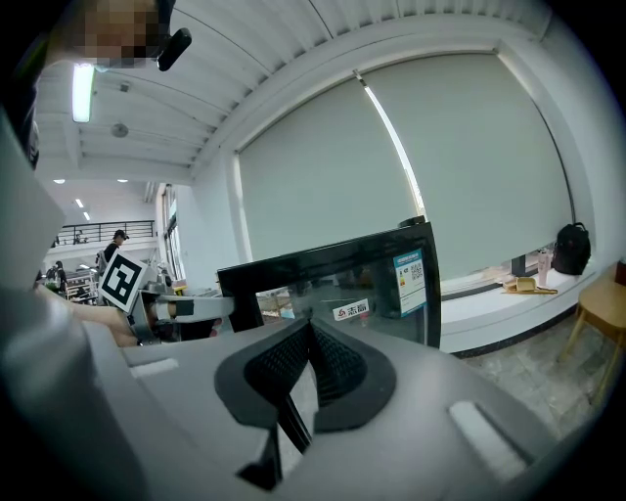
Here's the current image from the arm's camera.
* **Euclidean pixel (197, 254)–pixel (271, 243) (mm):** 1547
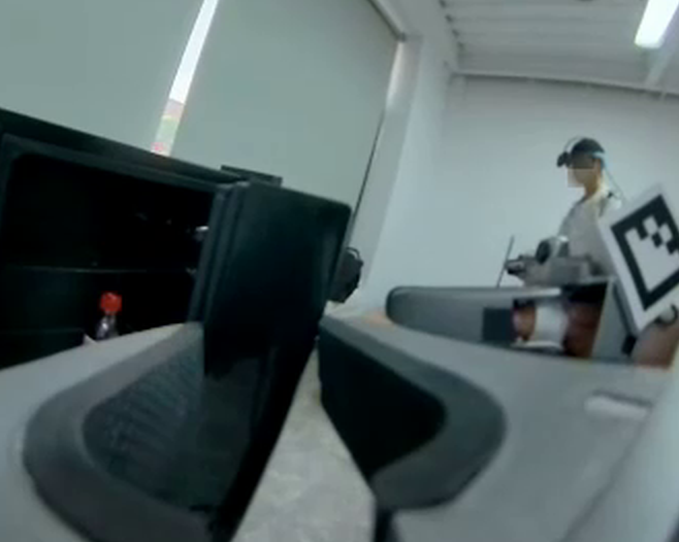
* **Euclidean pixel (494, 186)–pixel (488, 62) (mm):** 1184
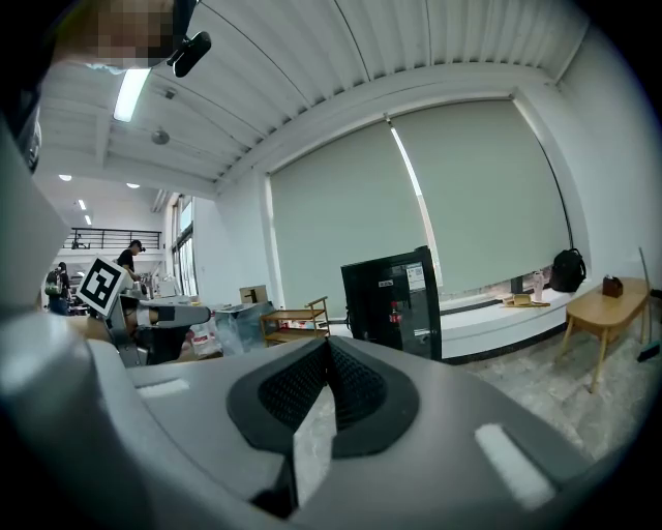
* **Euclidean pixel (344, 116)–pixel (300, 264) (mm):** 1688
